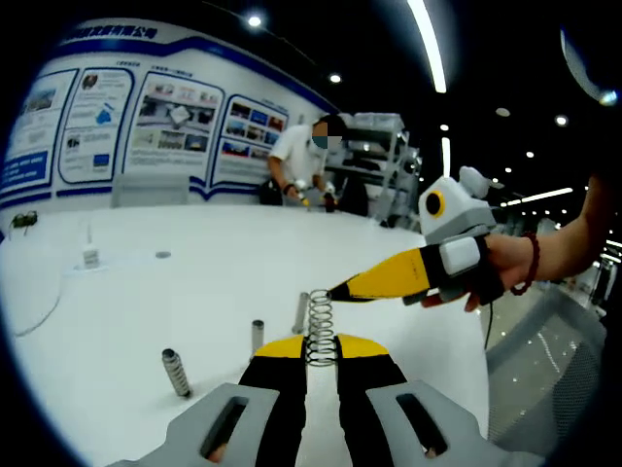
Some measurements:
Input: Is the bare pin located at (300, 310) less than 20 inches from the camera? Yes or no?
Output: Yes.
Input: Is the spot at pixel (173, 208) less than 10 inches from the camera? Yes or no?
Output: No.
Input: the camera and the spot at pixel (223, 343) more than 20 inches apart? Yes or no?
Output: No.
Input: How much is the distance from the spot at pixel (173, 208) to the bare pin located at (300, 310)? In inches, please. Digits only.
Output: 33.6
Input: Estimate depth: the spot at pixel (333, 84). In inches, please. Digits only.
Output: 116.4
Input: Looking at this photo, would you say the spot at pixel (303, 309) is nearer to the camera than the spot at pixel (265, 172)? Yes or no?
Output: Yes.
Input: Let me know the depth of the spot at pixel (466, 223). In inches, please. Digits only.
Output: 5.9
